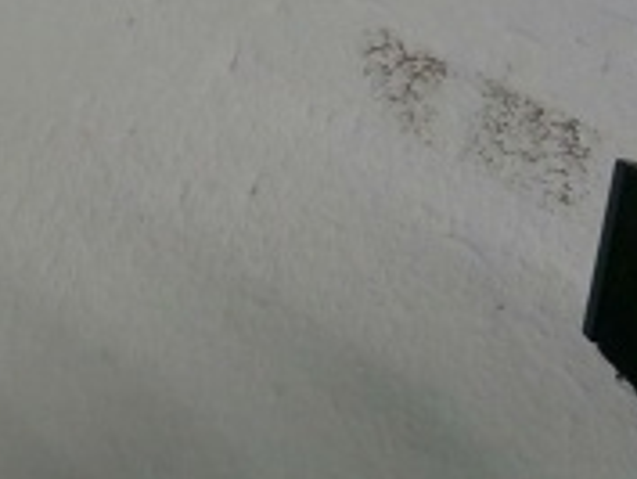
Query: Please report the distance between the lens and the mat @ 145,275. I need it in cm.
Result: 14.4 centimeters
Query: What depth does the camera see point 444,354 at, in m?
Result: 0.142 meters
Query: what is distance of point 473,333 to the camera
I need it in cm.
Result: 14.4 centimeters
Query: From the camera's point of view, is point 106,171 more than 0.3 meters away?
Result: No
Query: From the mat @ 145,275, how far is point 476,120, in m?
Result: 0.074 meters
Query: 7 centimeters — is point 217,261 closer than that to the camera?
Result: No
